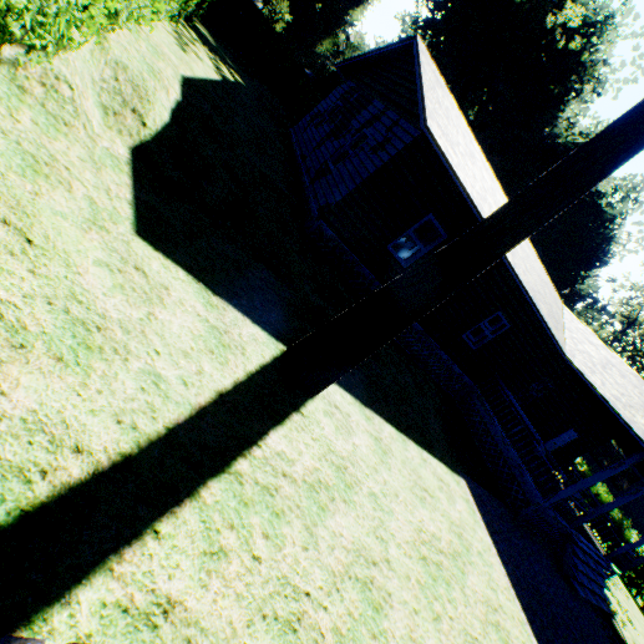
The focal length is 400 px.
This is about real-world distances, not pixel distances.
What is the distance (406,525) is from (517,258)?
9.32 m

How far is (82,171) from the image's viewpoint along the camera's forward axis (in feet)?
17.5

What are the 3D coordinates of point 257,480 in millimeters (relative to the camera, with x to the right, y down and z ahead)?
(-698, 1724, 4583)

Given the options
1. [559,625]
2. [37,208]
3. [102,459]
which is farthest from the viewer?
[559,625]

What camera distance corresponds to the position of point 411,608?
217 inches

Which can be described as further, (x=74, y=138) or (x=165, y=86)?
(x=165, y=86)

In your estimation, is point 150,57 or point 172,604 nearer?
point 172,604

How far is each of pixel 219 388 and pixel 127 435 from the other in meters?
1.44

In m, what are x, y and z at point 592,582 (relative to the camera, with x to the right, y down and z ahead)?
(10.11, 9.63, 15.01)

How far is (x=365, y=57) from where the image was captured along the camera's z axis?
1545cm

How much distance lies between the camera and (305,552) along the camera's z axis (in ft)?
14.9

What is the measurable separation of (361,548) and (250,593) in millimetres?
2116

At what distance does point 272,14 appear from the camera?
37922mm

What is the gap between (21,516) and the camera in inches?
107

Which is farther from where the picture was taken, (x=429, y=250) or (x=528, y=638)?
(x=429, y=250)

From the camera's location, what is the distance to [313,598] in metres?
4.25

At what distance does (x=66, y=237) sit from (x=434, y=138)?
7.39 m

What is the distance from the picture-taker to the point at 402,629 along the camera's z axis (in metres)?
5.10

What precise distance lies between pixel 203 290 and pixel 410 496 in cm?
525

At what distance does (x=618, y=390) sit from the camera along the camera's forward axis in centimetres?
1363

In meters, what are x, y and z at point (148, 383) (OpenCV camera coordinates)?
(-1.72, 0.59, 4.15)

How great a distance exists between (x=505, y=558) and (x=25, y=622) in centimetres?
1031

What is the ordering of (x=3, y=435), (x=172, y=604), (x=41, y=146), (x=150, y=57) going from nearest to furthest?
(x=3, y=435), (x=172, y=604), (x=41, y=146), (x=150, y=57)
